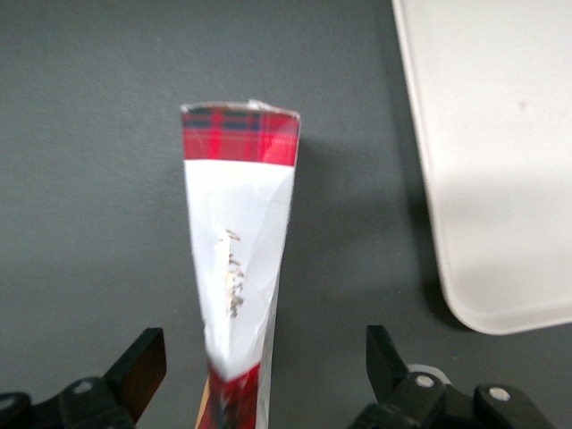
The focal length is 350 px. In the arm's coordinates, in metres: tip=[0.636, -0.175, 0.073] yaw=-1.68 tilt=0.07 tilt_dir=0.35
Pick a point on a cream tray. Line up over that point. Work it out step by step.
Cream tray: pixel (501, 161)
Where the gripper would land: (262, 330)
Gap right in the image: about 0.143 m
Gap up in the image: about 0.080 m
Image right, in the arm's axes = (cos(yaw), sin(yaw)) = (cos(-1.68), sin(-1.68)) = (-0.109, -0.994)
Image up, in the arm's axes = (-sin(yaw), cos(yaw)) = (0.994, -0.109)
Move = gap right * image right + gap up * image up = 0.143 * (-0.109, -0.994) + 0.080 * (0.994, -0.109) = (0.064, -0.151) m
Target = tip + move = (0.636, -0.175) + (0.064, -0.151) = (0.700, -0.326) m
Length of the move = sqrt(0.064^2 + (-0.151)^2) = 0.164 m
Lined up already (within 0.02 m)? 0.164 >= 0.02, so no
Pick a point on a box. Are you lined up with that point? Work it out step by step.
Box: pixel (236, 241)
Where the gripper would land: (262, 330)
Gap right in the image: about -0.003 m
Gap up in the image: about 0.051 m
Image right, in the arm's axes = (cos(yaw), sin(yaw)) = (cos(-1.68), sin(-1.68)) = (-0.109, -0.994)
Image up, in the arm's axes = (-sin(yaw), cos(yaw)) = (0.994, -0.109)
Move = gap right * image right + gap up * image up = -0.003 * (-0.109, -0.994) + 0.051 * (0.994, -0.109) = (0.051, -0.003) m
Target = tip + move = (0.636, -0.175) + (0.051, -0.003) = (0.687, -0.178) m
Length of the move = sqrt(0.051^2 + (-0.003)^2) = 0.051 m
Lined up (within 0.02 m)? 0.051 >= 0.02, so no
